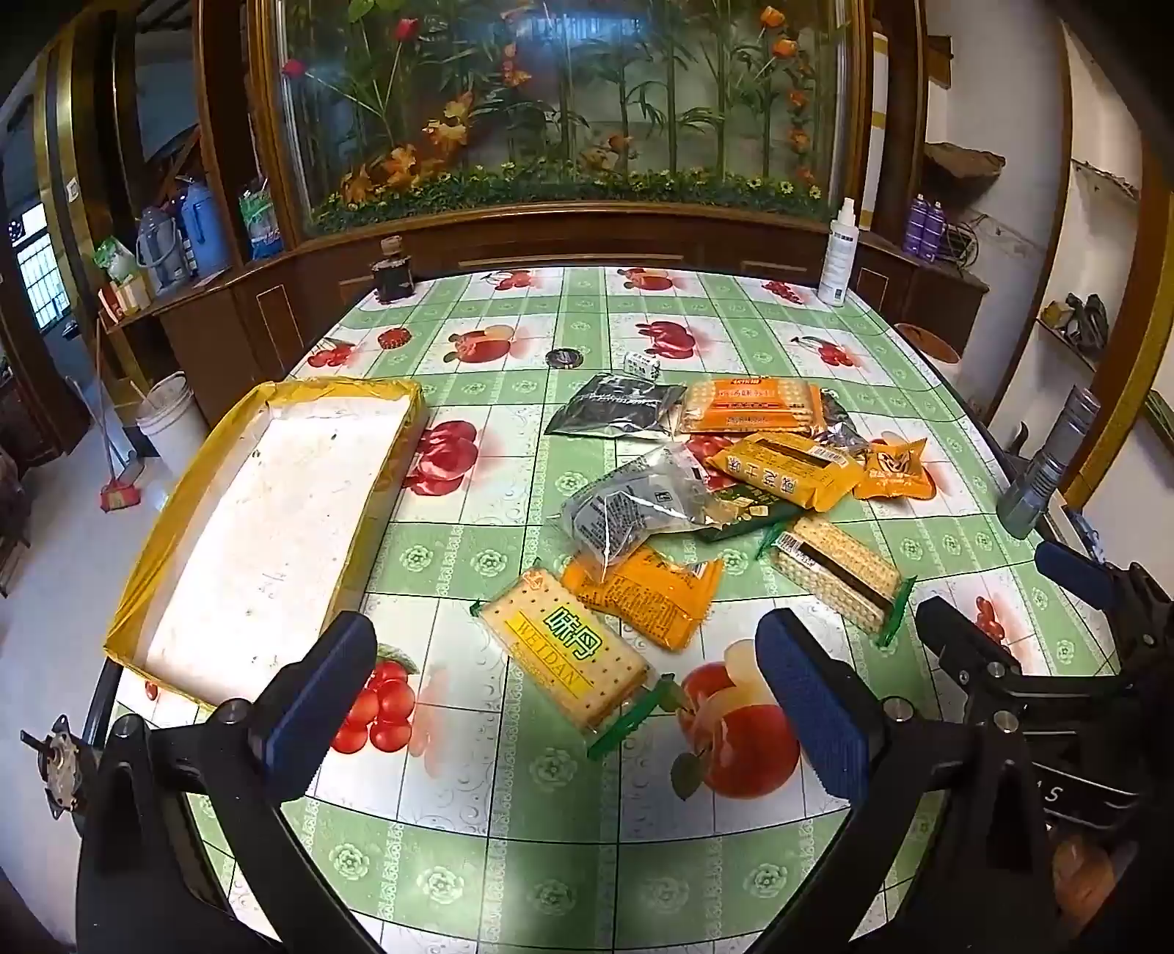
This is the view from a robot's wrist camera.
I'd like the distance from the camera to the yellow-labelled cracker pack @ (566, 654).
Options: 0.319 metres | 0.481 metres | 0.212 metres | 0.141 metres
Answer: 0.212 metres
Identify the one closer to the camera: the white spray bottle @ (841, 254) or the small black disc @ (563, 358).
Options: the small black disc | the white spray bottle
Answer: the small black disc
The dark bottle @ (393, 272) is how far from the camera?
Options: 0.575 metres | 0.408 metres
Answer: 0.575 metres
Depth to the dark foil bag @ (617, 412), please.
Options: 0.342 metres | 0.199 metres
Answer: 0.342 metres
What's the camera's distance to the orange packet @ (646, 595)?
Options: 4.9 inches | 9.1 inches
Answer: 9.1 inches
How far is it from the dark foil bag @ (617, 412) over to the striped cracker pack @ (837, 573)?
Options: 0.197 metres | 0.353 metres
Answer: 0.197 metres
